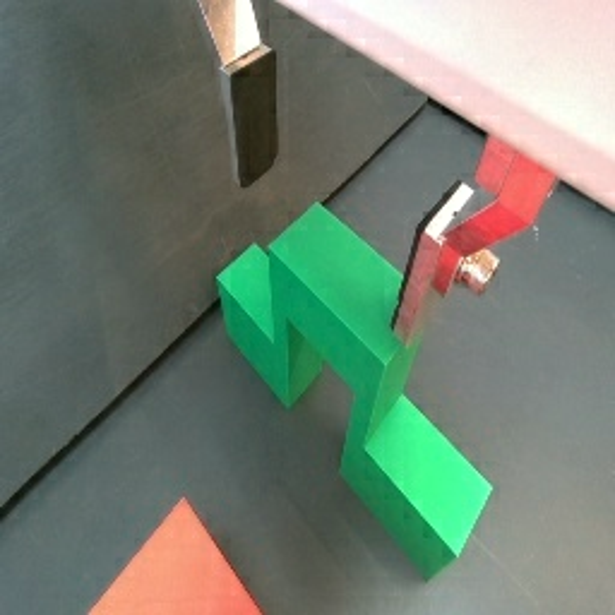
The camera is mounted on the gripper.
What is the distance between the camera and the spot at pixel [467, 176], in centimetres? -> 33.9 centimetres
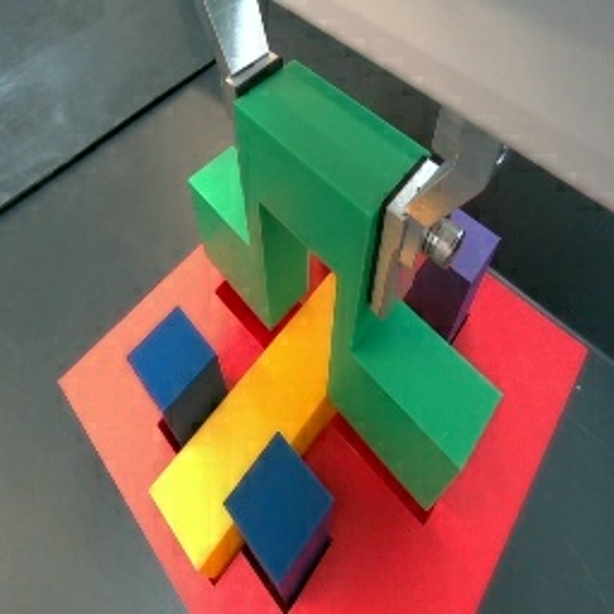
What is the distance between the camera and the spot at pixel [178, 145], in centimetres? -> 40.7 centimetres
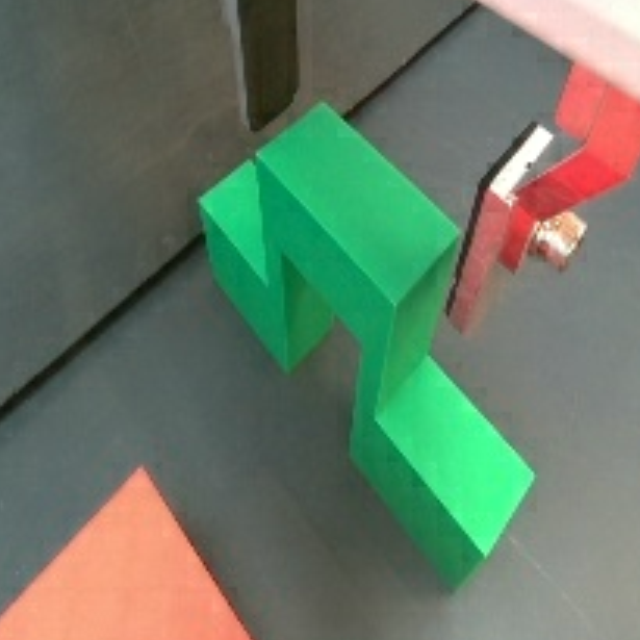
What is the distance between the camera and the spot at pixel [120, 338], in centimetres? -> 24.4 centimetres
